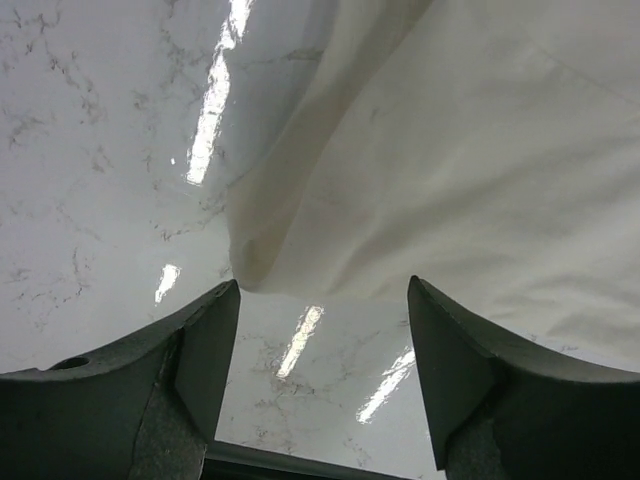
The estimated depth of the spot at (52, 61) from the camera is 14 cm.
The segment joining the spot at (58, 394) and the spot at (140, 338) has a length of 4 cm.
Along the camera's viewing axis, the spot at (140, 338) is 9 cm out.
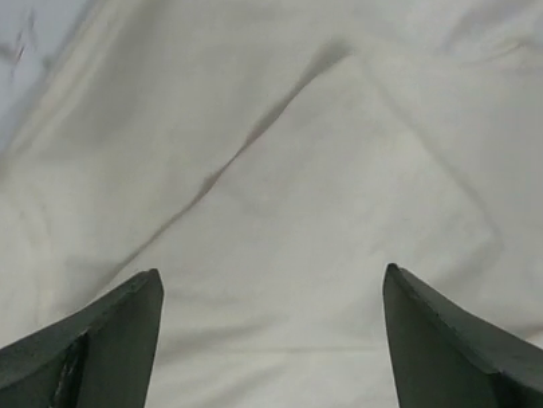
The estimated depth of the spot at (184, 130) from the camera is 27 cm.
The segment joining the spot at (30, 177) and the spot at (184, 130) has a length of 8 cm.
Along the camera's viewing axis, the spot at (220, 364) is 31 cm out.
